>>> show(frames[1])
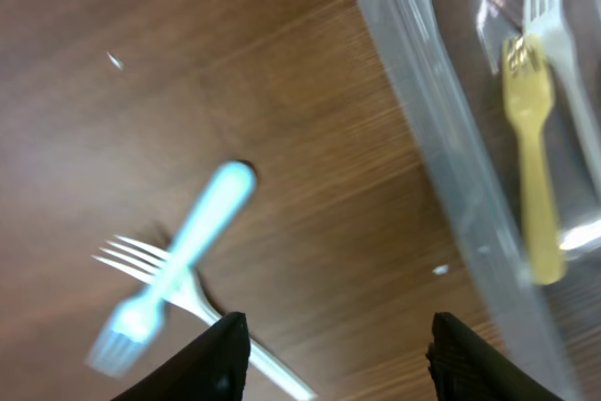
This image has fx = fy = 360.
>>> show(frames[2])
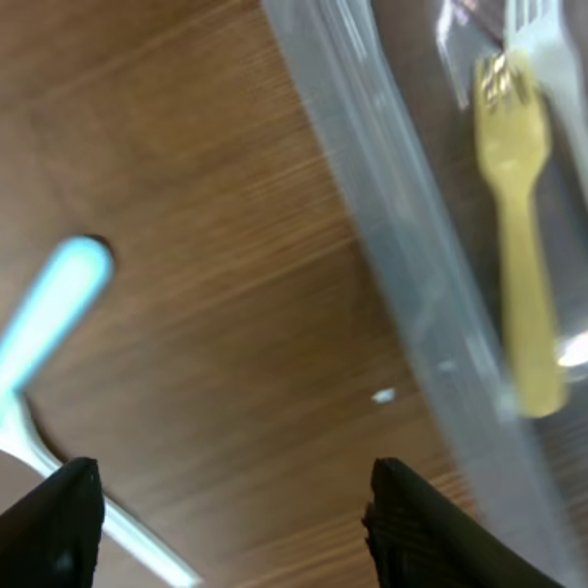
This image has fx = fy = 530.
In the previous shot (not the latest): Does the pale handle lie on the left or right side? right
